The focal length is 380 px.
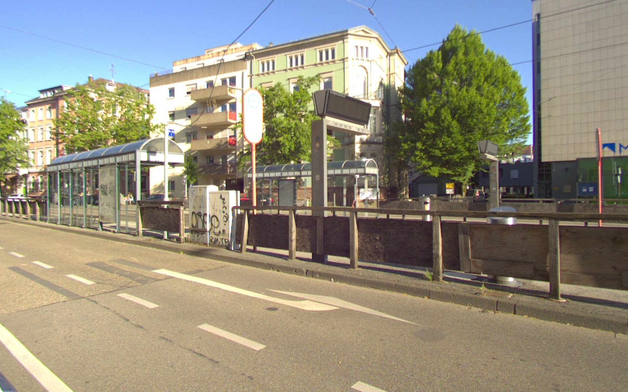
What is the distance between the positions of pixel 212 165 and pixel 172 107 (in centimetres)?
928

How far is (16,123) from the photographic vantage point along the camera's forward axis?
181 ft

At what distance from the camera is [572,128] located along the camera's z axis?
33484 millimetres

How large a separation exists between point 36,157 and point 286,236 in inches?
2600

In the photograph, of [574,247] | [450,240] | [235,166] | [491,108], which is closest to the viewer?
[574,247]

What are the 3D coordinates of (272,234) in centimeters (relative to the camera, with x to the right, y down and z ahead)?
(-87, 76, 782)

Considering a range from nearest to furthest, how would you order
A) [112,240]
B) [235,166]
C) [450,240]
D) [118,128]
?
[450,240] → [112,240] → [235,166] → [118,128]

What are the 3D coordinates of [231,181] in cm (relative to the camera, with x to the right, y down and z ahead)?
(-1010, -176, 4611)

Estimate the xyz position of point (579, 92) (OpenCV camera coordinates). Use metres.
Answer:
(22.29, -8.56, 33.15)

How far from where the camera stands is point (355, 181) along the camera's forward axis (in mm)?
20435

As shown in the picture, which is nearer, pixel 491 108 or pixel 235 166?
pixel 491 108

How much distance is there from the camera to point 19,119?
54.5 m

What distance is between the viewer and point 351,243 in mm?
6487

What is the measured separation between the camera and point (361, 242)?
651 cm

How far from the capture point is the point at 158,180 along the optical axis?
151 ft

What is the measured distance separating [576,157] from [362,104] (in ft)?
108

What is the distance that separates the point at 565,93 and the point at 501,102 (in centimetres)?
713

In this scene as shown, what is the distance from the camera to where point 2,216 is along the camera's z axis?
22.5 m

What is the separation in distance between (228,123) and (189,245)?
32846 mm

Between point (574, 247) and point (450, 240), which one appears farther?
point (450, 240)

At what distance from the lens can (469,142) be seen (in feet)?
107

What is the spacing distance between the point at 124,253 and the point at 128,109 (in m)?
38.5

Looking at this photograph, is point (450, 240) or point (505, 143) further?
point (505, 143)
